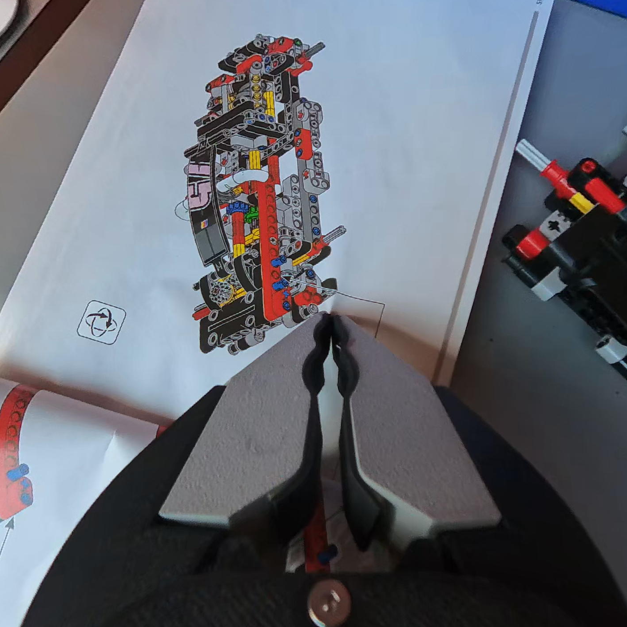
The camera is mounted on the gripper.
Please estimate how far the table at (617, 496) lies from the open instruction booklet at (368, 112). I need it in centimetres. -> 19.8 cm
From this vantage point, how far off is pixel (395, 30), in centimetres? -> 19.6 cm
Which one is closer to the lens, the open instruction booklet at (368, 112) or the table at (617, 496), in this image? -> the table
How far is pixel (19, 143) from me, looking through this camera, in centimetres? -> 19.6 cm
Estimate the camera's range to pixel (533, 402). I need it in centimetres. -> 13.9 cm
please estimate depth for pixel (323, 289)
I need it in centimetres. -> 15.8 cm
